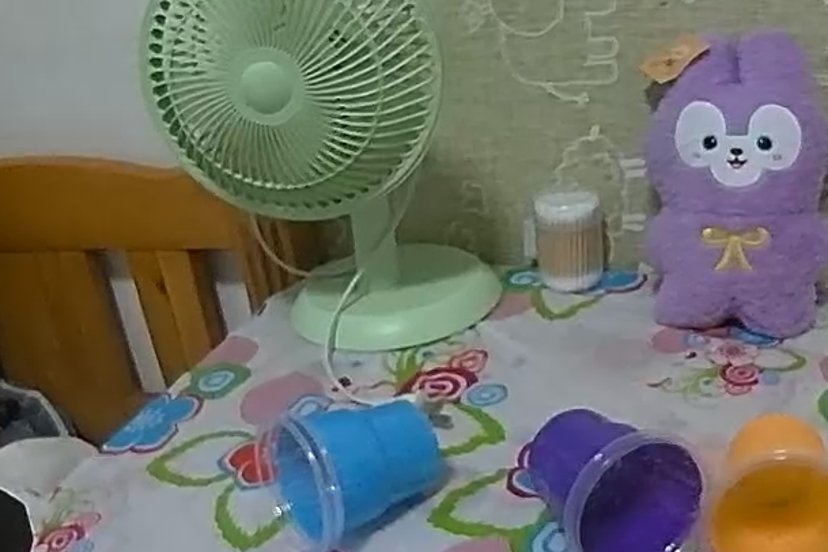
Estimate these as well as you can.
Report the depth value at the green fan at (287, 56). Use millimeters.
485 mm.
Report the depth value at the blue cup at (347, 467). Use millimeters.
407 mm.
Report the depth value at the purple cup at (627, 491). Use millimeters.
414 mm.
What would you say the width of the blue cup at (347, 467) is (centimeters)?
6.3 cm.
